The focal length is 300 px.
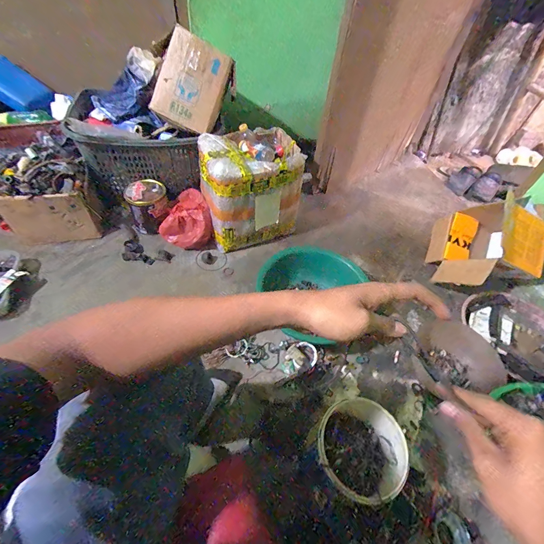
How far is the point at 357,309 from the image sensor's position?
0.296 meters

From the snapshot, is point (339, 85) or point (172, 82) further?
point (339, 85)

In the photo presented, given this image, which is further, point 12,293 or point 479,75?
point 479,75

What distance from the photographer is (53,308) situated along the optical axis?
3.287ft

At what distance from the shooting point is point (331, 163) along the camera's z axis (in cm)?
134.9

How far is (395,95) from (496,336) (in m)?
1.062

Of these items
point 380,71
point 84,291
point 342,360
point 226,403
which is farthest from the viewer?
point 380,71

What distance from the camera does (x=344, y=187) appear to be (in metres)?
1.480

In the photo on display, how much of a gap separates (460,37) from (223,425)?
177.9cm

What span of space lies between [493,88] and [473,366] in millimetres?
1584

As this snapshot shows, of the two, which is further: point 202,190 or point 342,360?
point 202,190

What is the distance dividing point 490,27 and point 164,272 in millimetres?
1814

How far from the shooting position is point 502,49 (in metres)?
1.444

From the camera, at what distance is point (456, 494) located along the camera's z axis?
0.694 meters

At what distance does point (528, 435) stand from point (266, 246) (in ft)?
3.356

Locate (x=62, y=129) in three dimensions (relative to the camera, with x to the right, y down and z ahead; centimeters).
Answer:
(-71.2, -48.3, 100.6)

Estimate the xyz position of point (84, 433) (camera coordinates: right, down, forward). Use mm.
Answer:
(-238, 205, 377)

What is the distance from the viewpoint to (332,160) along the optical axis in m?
1.344

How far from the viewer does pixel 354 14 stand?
97.3cm

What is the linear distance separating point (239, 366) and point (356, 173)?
1.116 m

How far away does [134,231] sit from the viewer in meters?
1.166

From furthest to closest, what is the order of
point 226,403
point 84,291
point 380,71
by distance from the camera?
point 380,71 → point 84,291 → point 226,403

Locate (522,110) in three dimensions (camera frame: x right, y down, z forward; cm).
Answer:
(140.1, -90.4, 165.4)
